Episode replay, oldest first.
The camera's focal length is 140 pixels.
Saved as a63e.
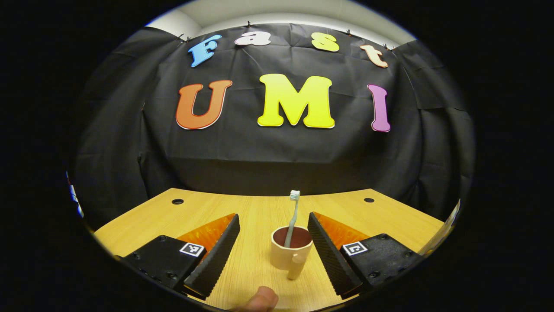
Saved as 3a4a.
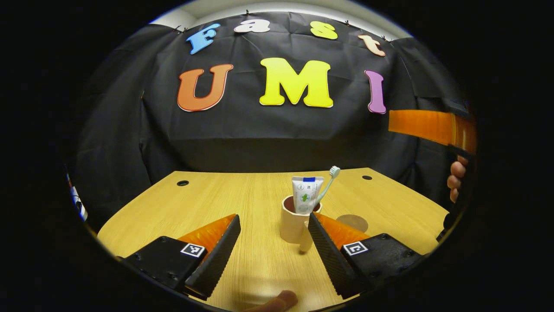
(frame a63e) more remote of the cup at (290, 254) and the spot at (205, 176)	The spot at (205, 176)
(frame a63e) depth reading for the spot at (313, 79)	52 centimetres
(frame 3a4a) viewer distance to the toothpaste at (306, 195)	18 centimetres
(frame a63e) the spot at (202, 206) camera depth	42 centimetres
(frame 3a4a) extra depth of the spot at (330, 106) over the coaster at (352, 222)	28 centimetres
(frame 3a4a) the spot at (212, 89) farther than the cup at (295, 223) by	29 centimetres
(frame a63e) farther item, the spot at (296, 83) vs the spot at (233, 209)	The spot at (296, 83)
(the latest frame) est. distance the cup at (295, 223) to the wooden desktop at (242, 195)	25 centimetres
